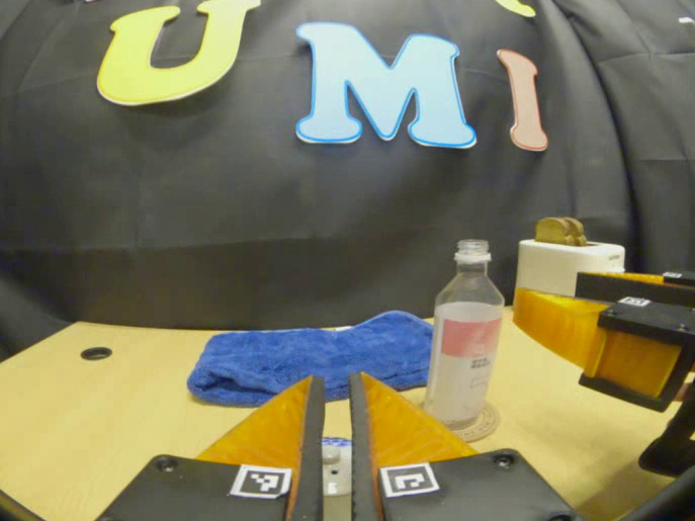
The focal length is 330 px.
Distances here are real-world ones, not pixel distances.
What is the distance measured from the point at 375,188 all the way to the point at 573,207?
1.806 ft

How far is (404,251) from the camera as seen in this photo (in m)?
0.613

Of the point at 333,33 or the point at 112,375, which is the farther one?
the point at 333,33

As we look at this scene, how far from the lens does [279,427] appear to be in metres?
0.096

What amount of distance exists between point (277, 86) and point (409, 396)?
0.608 m

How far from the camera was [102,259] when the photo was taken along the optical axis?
0.498 m

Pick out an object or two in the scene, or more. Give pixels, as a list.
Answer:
- small white knob (332,463)

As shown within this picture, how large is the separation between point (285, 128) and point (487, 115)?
0.440 metres

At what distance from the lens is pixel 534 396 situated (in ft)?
0.989

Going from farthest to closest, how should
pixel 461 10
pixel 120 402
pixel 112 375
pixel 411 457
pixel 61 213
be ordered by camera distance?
pixel 461 10 > pixel 61 213 > pixel 112 375 > pixel 120 402 > pixel 411 457

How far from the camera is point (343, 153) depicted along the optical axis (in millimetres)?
560

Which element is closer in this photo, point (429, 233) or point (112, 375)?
point (112, 375)

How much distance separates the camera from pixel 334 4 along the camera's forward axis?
1.686ft

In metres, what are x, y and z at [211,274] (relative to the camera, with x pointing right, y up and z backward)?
(-0.243, -0.032, -0.548)

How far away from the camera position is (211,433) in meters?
0.265

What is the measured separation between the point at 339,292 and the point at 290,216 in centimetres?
18.2

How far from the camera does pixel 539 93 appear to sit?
625mm

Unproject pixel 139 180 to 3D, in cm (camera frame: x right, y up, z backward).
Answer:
(-38.3, 16.1, -49.0)
